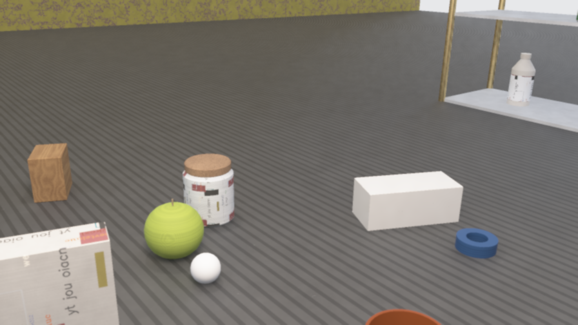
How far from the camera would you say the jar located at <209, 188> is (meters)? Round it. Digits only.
0.82
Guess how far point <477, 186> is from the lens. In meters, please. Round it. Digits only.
1.04
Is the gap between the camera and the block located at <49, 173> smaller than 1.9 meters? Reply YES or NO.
YES
